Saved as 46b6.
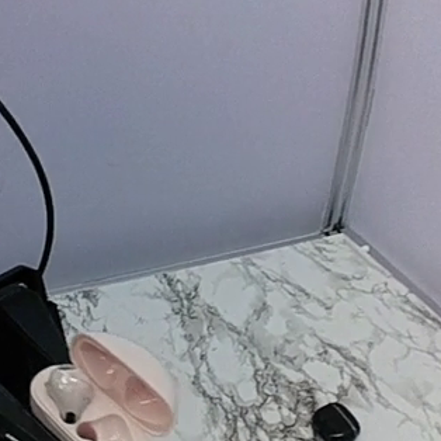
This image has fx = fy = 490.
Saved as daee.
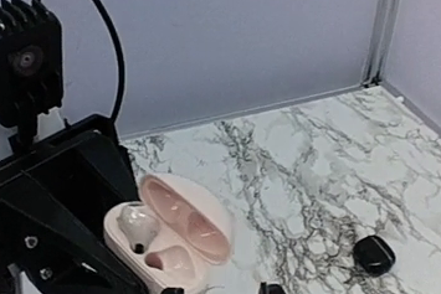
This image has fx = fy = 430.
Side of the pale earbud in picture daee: left.
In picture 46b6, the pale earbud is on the left.
